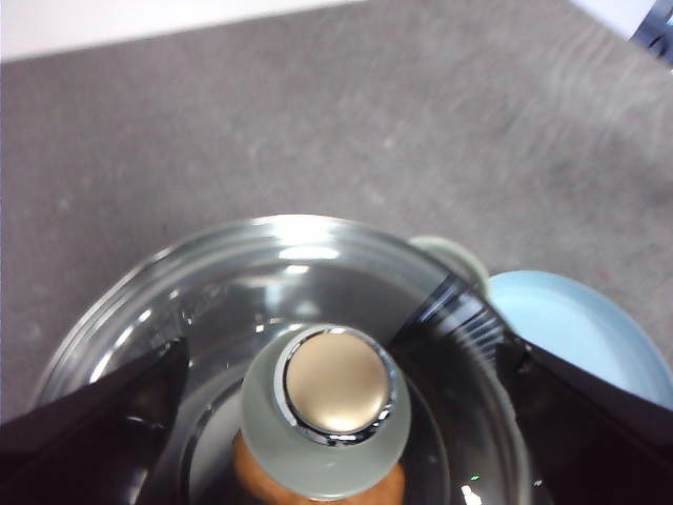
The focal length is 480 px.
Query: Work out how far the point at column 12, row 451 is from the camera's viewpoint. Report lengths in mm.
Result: ~73 millimeters
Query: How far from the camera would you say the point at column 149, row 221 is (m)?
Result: ~0.43 meters
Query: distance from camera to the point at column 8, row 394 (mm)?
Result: ~337 millimeters
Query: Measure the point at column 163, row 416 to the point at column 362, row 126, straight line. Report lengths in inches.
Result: ~19 inches
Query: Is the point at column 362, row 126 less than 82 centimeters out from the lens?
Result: yep
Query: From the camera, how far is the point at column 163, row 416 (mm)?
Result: ~113 millimeters
